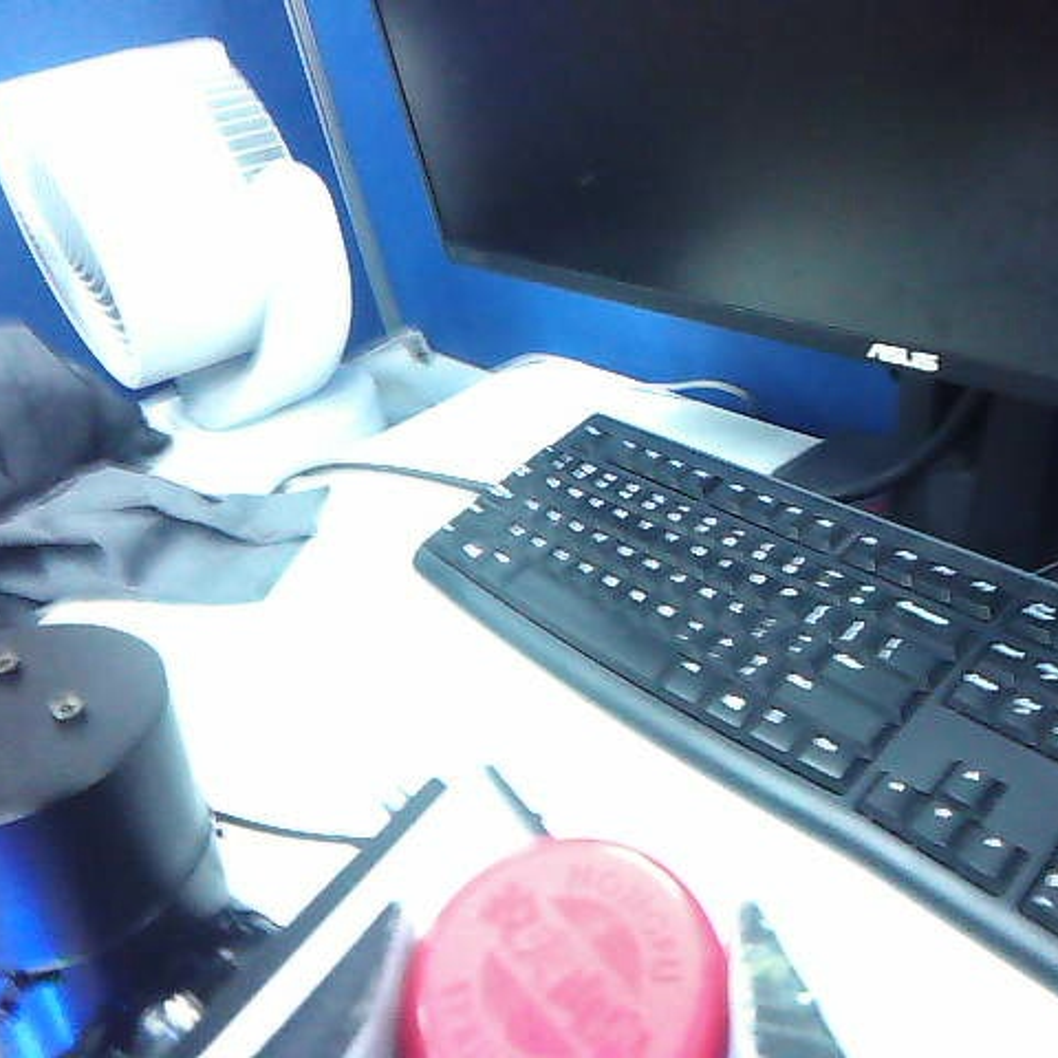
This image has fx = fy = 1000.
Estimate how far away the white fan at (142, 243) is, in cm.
66.0
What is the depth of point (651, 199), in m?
0.44
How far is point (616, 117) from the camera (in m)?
0.43
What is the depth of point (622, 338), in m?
0.74
